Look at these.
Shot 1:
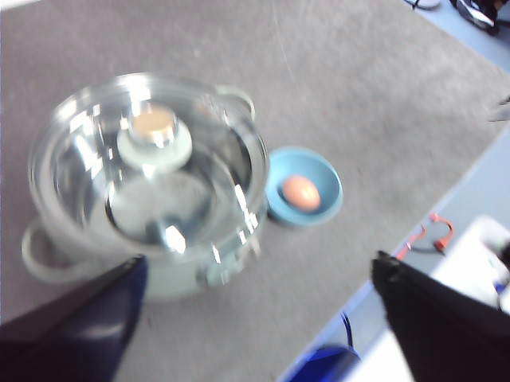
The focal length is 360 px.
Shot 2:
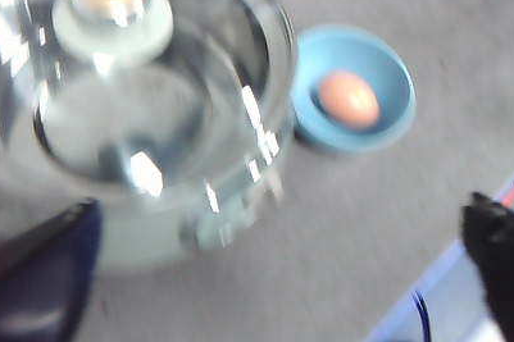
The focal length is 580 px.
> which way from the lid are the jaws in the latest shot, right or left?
right
